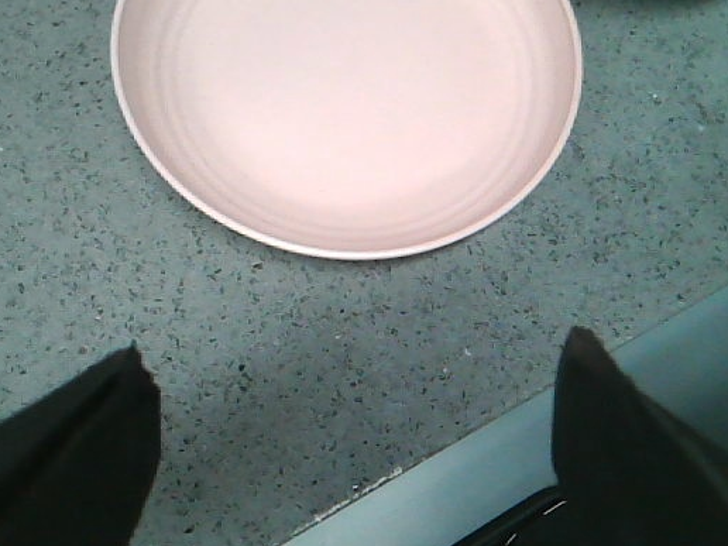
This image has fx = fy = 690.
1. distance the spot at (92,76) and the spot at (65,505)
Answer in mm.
The actual distance between the spot at (92,76) and the spot at (65,505) is close to 264 millimetres.
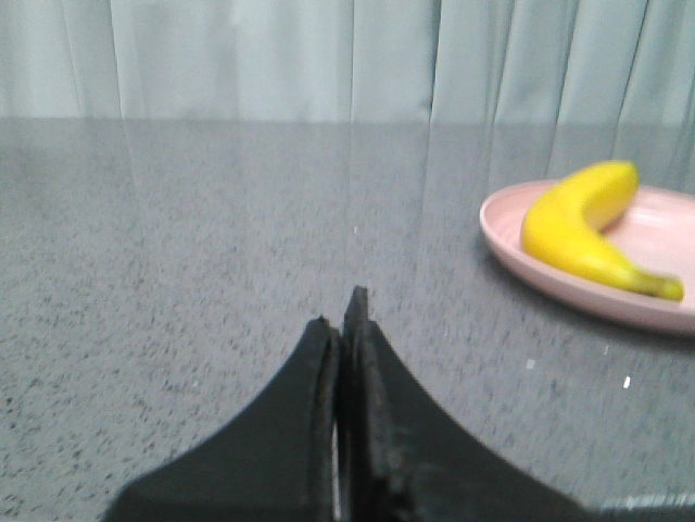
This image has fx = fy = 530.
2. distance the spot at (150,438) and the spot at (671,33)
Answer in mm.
The actual distance between the spot at (150,438) and the spot at (671,33) is close to 854 millimetres.
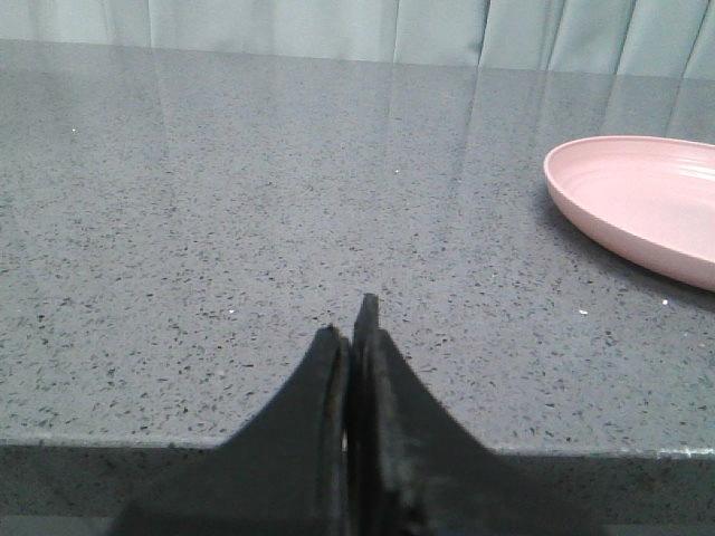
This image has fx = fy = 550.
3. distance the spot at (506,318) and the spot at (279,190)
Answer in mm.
The actual distance between the spot at (506,318) and the spot at (279,190) is close to 174 millimetres.
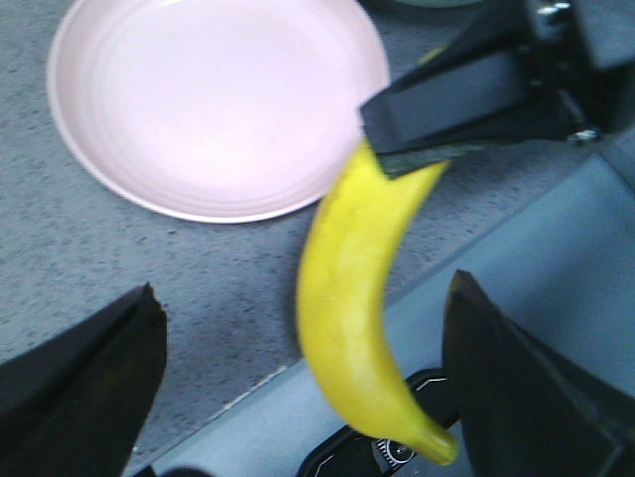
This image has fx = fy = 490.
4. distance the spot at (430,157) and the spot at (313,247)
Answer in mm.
The actual distance between the spot at (430,157) and the spot at (313,247) is close to 68 millimetres.
